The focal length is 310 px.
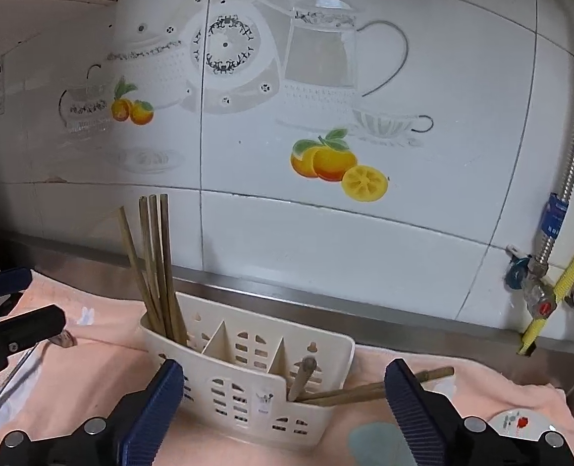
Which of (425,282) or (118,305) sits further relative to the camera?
(118,305)

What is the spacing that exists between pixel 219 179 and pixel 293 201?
8.4 cm

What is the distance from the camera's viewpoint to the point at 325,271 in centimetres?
35.2

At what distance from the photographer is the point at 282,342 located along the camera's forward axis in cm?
28.5

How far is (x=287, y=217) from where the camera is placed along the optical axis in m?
0.335

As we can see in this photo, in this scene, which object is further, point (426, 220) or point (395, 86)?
point (426, 220)

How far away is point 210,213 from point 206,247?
46mm

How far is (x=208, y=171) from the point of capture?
33.0cm

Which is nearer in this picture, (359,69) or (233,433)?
(359,69)

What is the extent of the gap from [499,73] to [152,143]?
376 mm

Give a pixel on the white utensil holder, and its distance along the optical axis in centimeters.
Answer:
(250, 383), 23.0 centimeters

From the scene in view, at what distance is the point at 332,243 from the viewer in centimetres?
33.7

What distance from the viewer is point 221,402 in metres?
0.260

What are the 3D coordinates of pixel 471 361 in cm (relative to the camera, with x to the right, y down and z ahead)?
(24.1, 15.6, 32.4)

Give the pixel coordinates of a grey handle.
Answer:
(302, 376)

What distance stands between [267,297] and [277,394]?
0.138 meters

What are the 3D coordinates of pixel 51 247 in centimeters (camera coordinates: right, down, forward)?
(-39.4, 0.7, 41.3)

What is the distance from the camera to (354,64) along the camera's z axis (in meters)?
0.255

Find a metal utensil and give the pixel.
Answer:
[11, 379]

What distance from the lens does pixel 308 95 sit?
0.277m
